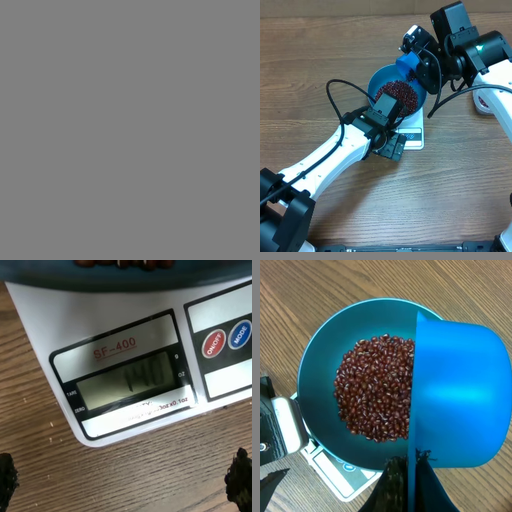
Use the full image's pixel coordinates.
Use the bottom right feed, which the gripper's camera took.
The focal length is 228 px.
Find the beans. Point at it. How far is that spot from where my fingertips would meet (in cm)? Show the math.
Where the fingertips would meet: pixel (413, 468), depth ≈ 9.5 cm
Beans: pixel (375, 389), depth ≈ 26.0 cm
Ahead = object depth − fingertip depth = 26.0 − 9.5 = 16.5 cm
Right of the fingertips ≈ -4.4 cm
Down from the fingertips ≈ -2.9 cm
Straight-line distance = √(ahead² + right² + down²) = √(16.5² + (-4.4)² + (-2.9)²) = 17.3 cm
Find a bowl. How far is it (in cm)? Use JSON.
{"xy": [321, 354], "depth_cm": 23.6}
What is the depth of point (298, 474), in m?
0.302
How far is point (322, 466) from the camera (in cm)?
29.0
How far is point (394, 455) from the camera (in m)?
0.240
